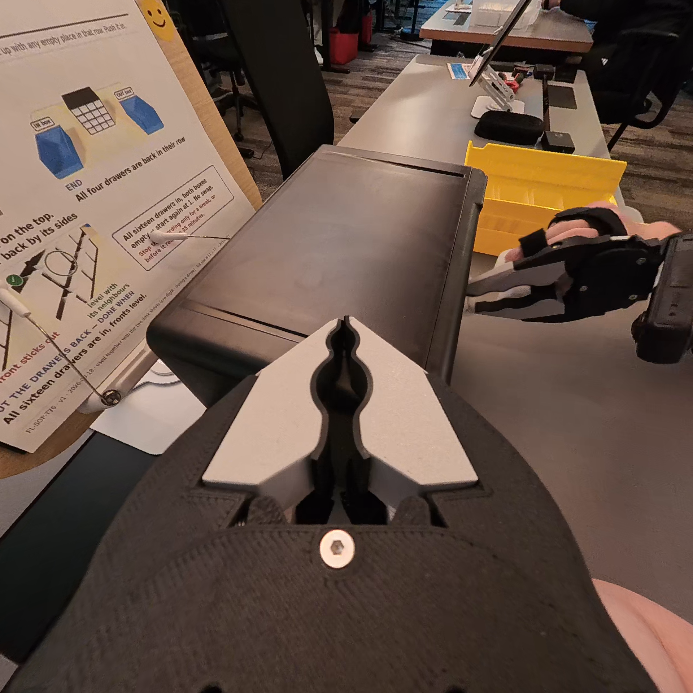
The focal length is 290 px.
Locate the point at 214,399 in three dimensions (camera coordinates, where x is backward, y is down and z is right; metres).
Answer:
(-0.197, 0.036, -0.089)

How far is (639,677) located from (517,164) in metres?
0.723

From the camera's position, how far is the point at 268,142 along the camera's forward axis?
2.365 meters

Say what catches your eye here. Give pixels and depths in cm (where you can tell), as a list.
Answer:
- board (94,169): 20.5 cm
- black case (508,125): 85.6 cm
- grey table (544,412): 35.9 cm
- stand (496,87)
- yellow bin (532,195): 59.3 cm
- black cabinet (330,240): 19.8 cm

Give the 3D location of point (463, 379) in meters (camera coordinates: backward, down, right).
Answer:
(-0.384, 0.044, 0.154)

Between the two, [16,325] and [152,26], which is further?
[152,26]

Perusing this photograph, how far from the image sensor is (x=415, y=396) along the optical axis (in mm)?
87

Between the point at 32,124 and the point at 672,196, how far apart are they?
3.150 m

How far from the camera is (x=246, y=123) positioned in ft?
8.388

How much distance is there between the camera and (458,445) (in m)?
0.072

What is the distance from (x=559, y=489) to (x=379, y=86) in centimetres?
421.7

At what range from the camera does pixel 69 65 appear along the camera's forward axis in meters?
0.190

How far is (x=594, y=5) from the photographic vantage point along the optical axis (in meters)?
1.434

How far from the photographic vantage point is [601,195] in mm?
563

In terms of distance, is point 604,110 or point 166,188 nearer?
point 166,188

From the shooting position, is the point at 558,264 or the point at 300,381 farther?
the point at 558,264

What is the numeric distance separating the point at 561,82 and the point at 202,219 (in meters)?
1.706

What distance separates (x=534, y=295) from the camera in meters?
0.309
